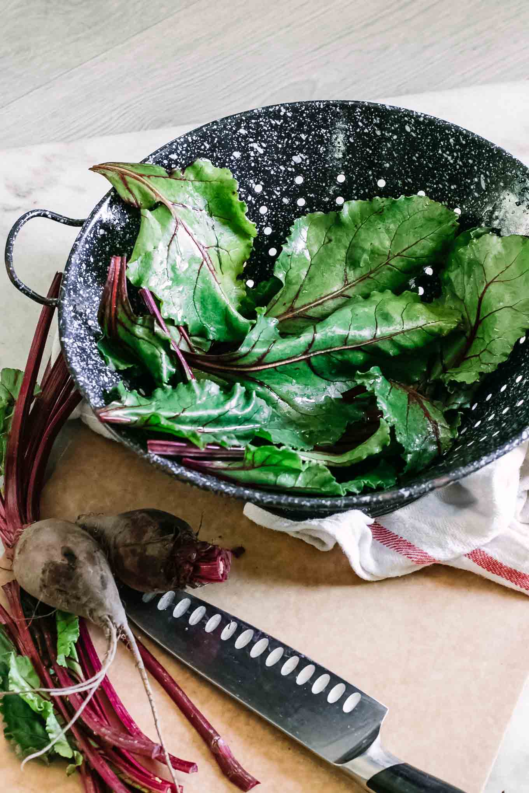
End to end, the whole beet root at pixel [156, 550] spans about 9.3 cm.
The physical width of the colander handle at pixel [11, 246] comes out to 5.0 cm.
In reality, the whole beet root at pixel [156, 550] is 4.8 cm wide.
